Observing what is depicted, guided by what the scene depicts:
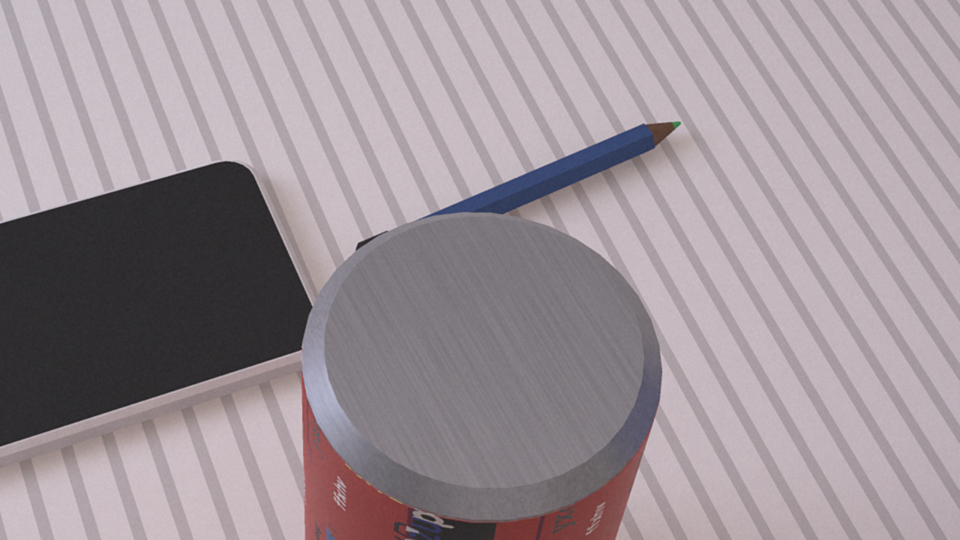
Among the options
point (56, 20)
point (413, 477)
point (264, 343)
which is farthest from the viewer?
point (56, 20)

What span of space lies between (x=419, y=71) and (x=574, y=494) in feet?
0.77

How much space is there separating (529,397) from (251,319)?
0.511ft

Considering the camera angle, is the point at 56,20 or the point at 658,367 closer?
the point at 658,367

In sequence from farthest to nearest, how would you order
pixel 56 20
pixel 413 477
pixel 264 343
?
pixel 56 20, pixel 264 343, pixel 413 477

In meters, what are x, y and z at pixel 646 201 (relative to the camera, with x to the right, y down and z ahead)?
(0.048, -0.020, 0.477)

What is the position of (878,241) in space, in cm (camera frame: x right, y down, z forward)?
(11.4, -0.8, 47.5)

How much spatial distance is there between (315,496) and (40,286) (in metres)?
0.15

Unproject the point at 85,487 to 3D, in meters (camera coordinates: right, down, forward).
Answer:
(-0.098, 0.054, 0.411)

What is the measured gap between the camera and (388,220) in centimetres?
46.6

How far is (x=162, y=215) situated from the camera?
45.1cm

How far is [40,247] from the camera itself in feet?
1.45

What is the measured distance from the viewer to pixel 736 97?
50.2 cm

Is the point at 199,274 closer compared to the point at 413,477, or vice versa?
the point at 413,477

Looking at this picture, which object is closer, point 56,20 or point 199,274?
point 199,274

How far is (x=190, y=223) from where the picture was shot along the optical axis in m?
0.45

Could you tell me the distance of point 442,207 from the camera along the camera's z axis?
18.50 inches

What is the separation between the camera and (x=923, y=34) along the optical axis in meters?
0.52

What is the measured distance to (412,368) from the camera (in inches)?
11.64

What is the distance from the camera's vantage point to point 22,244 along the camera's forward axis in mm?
442

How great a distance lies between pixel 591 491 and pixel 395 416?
37 mm

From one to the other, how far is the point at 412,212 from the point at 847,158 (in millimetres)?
131

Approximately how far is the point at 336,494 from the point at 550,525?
4.0 cm
